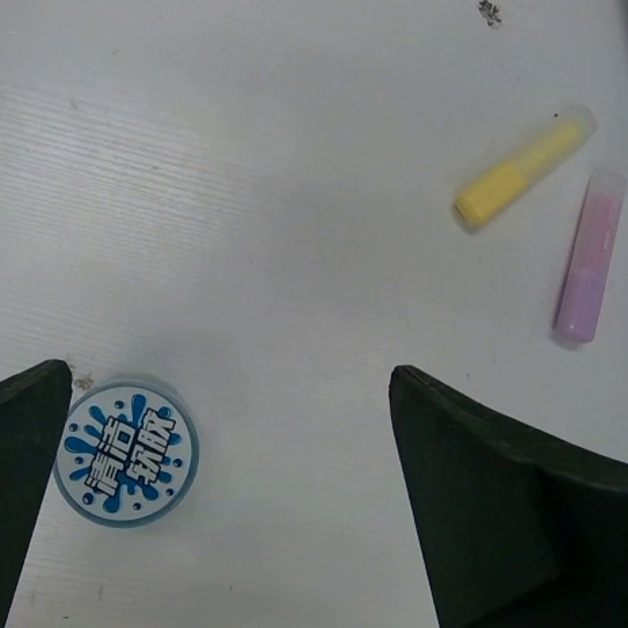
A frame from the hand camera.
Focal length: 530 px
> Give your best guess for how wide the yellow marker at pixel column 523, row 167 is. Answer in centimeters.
2.2 cm.
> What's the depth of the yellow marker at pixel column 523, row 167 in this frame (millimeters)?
330 mm.
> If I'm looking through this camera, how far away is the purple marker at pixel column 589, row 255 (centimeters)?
33.9 cm.
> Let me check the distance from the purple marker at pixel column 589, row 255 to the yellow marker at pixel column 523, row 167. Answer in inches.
2.9 in.
